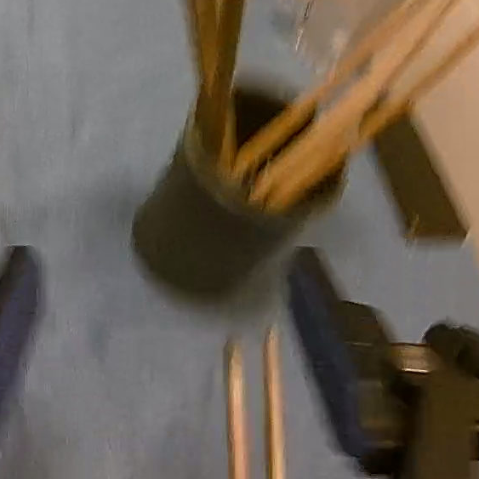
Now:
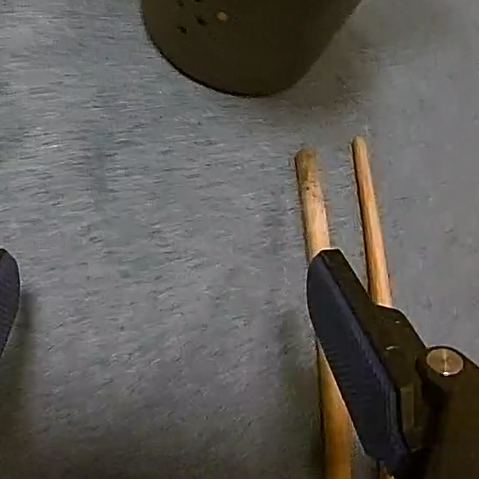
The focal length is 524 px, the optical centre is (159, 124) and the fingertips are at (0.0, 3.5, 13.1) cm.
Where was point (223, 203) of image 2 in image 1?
[175, 374]
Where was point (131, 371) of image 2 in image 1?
out of view
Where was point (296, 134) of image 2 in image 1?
[227, 329]
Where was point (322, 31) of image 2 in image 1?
[250, 269]
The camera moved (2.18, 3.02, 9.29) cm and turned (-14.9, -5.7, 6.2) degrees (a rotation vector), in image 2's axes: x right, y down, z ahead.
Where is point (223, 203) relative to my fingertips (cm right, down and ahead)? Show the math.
Same point in image 1: (175, 374)
Lens distortion: too large to triangulate
Depth by eye: about 16.4 cm
Right of the camera = (x - centre x) * depth / focal length = (223 - 159) * 16.4 / 524 = 2.0 cm
Down from the camera = (y - centre y) * depth / focal length = (203 - 124) * 16.4 / 524 = 2.5 cm
Offset = (right, down, depth) - fingertips = (2.0, 2.5, 16.4) - (0.0, 3.5, 13.1) = (2.0, -1.0, 3.3) cm
Between the fingers? no
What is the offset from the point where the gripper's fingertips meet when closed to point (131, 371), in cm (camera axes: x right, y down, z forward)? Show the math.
Same point in image 1: out of view, so can't triangulate
Depth by eye: about 13.1 cm
Right of the camera: about -0.8 cm
Down from the camera: about 6.7 cm
Offset = (right, down, depth) - fingertips = (-0.8, 6.7, 13.1) - (0.0, 3.5, 13.1) = (-0.8, 3.2, 0.0) cm
Between the fingers? no
